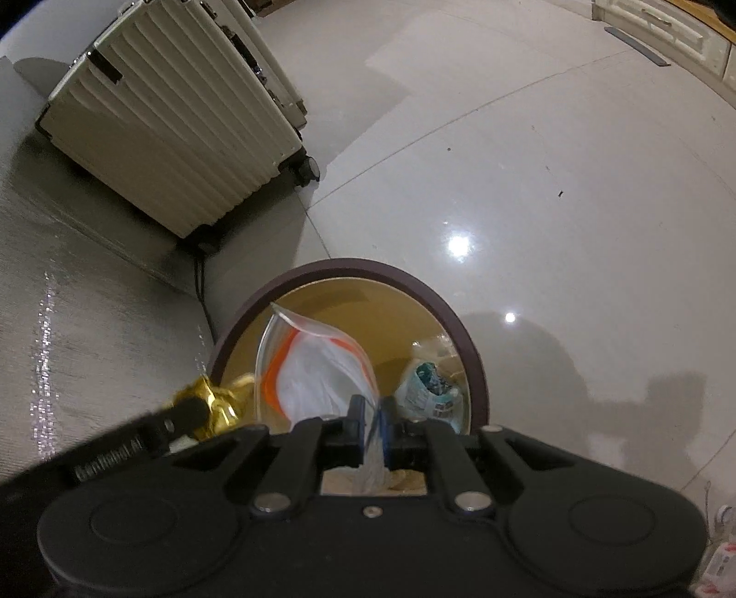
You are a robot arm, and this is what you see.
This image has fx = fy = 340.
- Checking: how far is the plastic bag at (313,368) from my camera right now?
- about 0.148 meters
- depth of the bin at (350,269)
- about 0.275 meters
- What's the distance between the plastic bag at (313,368) and the bin at (350,269)?
- about 0.142 meters
- Which is more close to camera, the point at (397,211) or the point at (610,258)?
- the point at (610,258)
- which is nearer, the point at (244,313) or the point at (229,164)
- the point at (244,313)
